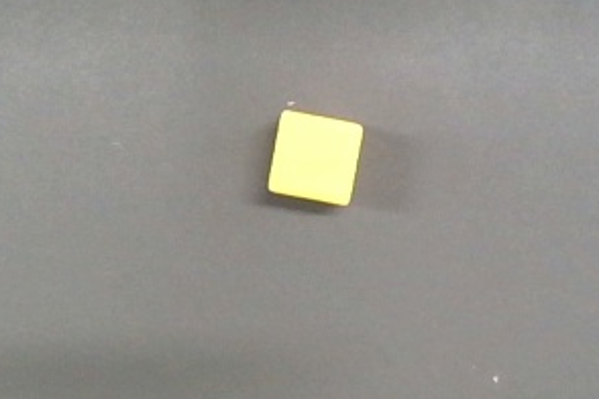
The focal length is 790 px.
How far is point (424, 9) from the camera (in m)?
0.506
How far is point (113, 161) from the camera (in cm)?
52.4
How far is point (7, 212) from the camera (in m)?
0.530
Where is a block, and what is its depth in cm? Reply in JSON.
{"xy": [316, 151], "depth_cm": 47.0}
